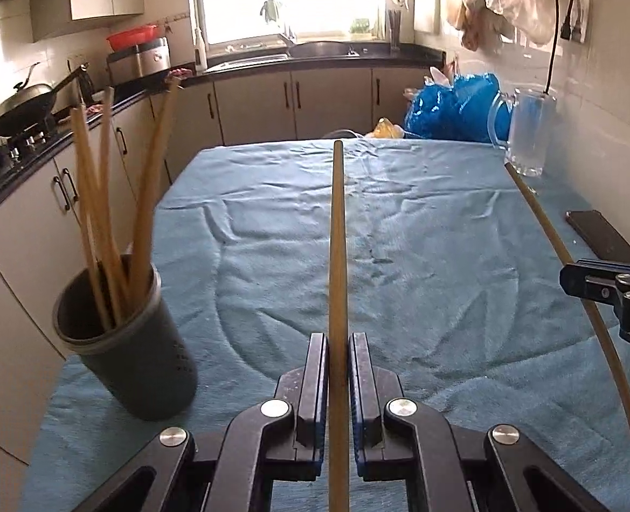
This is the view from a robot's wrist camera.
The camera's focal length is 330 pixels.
- I'd like the distance from the camera to the light wooden chopstick at (x=337, y=241). Answer 'can't see it' if you can't see it.
- ~15.3 cm
- Do you have the dark grey holder cup in sight?
- yes
